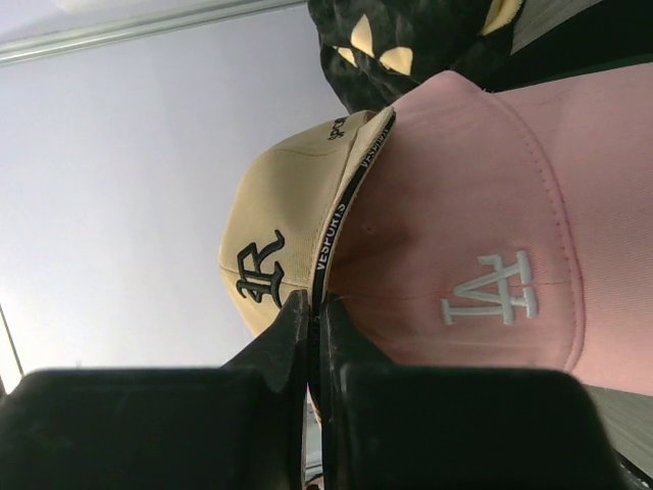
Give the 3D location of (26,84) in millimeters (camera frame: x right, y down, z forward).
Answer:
(-595, -333, 799)

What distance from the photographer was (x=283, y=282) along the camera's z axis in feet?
0.524

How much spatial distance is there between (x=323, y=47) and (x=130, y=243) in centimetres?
55.4

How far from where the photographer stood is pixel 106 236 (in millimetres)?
843

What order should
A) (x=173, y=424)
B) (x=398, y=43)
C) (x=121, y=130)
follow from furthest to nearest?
(x=121, y=130) > (x=398, y=43) > (x=173, y=424)

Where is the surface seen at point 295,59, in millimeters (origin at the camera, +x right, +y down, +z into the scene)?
(-53, -392, 825)

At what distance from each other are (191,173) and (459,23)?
24.05 inches

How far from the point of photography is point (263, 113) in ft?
2.744

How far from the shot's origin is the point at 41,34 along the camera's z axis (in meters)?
0.764

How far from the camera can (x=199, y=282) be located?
2.845 ft

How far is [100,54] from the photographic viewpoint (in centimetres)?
80.1

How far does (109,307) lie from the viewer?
859mm

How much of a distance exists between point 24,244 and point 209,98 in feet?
1.624

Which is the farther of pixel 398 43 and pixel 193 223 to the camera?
pixel 193 223

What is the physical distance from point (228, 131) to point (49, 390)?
0.861m

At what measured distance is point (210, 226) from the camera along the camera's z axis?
85.6 centimetres

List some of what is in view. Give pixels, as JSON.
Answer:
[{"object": "pink cap", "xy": [480, 255]}]
